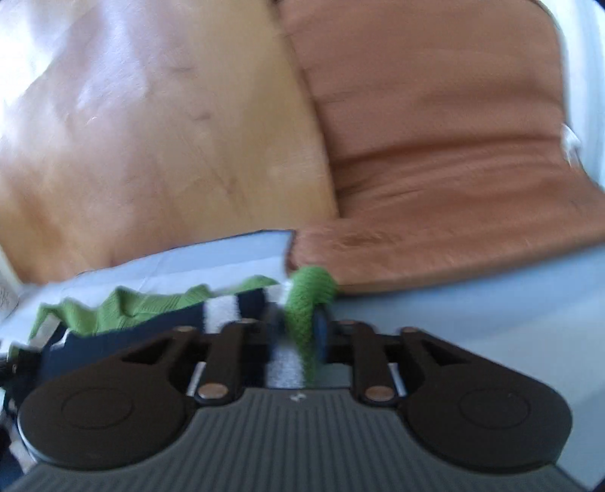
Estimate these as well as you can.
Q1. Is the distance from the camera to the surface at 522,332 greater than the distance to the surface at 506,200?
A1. Nope

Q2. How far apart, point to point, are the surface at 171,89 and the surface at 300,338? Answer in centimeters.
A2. 29.4

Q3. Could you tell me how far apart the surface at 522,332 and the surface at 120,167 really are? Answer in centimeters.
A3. 45.2

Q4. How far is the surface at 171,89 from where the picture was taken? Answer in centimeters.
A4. 25.9

